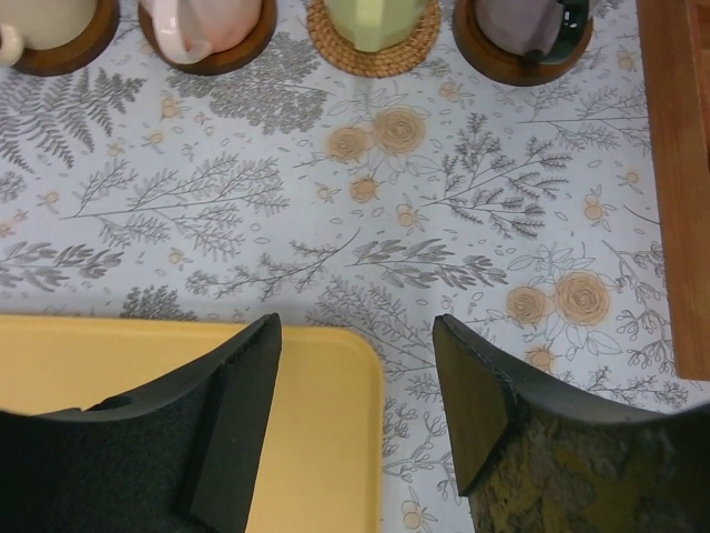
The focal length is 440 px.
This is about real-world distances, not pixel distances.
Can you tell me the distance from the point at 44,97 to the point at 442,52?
0.32 m

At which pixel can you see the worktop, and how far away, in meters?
(333, 222), 0.317 meters

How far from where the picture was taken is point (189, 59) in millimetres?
276

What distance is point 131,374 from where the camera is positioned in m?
0.29

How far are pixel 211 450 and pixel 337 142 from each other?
0.28 m

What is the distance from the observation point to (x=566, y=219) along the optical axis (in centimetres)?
31.7

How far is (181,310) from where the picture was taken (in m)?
0.30

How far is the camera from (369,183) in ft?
1.06

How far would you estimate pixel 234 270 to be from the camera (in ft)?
1.02

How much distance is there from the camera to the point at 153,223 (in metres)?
0.32

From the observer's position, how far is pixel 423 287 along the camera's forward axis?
1.009 feet

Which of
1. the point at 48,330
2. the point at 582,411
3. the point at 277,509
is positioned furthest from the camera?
the point at 48,330

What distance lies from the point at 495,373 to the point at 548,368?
232 mm

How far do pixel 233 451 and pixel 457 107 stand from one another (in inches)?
12.17

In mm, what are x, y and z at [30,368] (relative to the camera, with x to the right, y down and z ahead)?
(-225, 66, 294)

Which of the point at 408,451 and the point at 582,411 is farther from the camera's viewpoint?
the point at 408,451

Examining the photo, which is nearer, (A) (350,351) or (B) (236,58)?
(A) (350,351)

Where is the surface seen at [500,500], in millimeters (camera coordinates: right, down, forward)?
(27, 44, 82)
